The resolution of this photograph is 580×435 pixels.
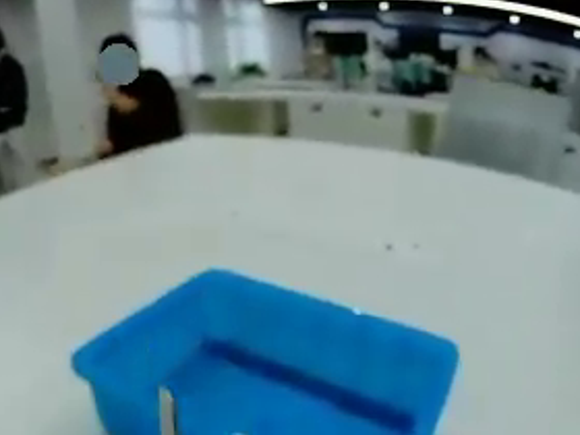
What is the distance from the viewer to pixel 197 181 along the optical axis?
72.9 cm

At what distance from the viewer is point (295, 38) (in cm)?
534.8

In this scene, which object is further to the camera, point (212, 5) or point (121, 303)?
point (212, 5)

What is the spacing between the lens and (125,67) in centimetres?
202.7

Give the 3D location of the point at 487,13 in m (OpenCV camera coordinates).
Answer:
(2.407, -2.375, 4.312)

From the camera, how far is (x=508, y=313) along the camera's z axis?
13.99 inches

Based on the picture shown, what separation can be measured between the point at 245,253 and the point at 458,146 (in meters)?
1.149

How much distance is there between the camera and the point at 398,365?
0.232m

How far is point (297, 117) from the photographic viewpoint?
2772 mm

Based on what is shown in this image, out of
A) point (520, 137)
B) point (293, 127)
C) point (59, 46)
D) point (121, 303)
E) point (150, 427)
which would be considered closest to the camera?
point (150, 427)

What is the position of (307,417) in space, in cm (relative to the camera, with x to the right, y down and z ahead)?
(1.4, 11.2, 23.3)

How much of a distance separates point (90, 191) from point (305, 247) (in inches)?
16.54

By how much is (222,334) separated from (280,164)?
22.74 inches

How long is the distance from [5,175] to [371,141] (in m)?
2.097

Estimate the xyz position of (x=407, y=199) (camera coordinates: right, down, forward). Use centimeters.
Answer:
(17.7, -3.0, 64.5)

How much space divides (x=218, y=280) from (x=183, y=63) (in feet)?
17.701

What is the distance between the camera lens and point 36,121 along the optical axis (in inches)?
150.41

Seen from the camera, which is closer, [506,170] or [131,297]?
[131,297]

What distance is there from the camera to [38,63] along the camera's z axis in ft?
12.348

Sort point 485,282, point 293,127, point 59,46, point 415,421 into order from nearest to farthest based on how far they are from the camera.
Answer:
point 415,421 → point 485,282 → point 293,127 → point 59,46

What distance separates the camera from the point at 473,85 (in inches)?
54.16

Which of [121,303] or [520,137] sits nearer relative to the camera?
[121,303]

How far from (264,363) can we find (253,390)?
23 millimetres
